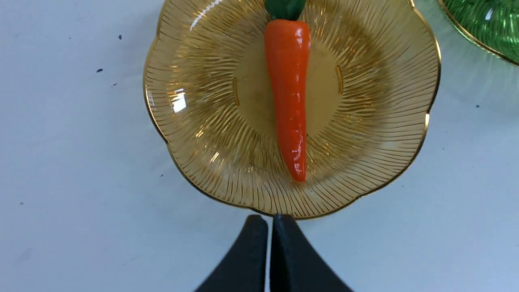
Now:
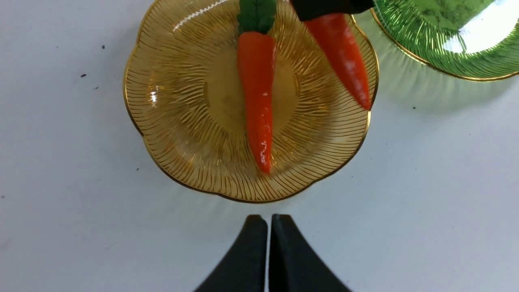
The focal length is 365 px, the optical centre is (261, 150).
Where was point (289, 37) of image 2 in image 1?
[332, 22]
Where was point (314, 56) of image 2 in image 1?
[360, 45]
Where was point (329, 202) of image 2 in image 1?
[376, 215]
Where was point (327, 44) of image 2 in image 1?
moved
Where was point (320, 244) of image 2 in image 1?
[364, 263]
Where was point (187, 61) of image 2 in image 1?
[214, 53]
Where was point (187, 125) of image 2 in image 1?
[214, 127]
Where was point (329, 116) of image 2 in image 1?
[378, 116]
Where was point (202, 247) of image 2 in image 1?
hidden
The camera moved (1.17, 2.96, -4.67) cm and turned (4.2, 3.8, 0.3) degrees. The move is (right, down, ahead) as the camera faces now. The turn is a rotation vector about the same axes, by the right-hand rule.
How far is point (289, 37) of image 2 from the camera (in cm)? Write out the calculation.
In image 1: (332, 22)
Lens distortion: small
Corrected for the turn = (332, 22) rotated by (-4.2, -3.8, -0.3) degrees = (305, 52)
Disparity in x = 305 - 289 = 16 px
Pixels from centre = 305 - 261 = 44 px
Depth = (focal length * move right - pixels from centre * move ahead) / disparity = (365 * 1.17 - 44 * (-4.67)) / 16 = (427.05 - (-205.48)) / 16 = 632.53 / 16 = 39.5 cm
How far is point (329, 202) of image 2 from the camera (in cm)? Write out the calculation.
In image 1: (376, 215)
Lens distortion: small
Corrected for the turn = (376, 215) rotated by (-4.2, -3.8, -0.3) degrees = (352, 241)
Disparity in y = 241 - 202 = 39 px
Pixels from centre = 241 - 150 = 91 px
Depth = (focal length * move down - pixels from centre * move ahead) / disparity = (365 * 2.96 - 91 * (-4.67)) / 39 = (1080.4 - (-424.97)) / 39 = 1505.37 / 39 = 38.6 cm
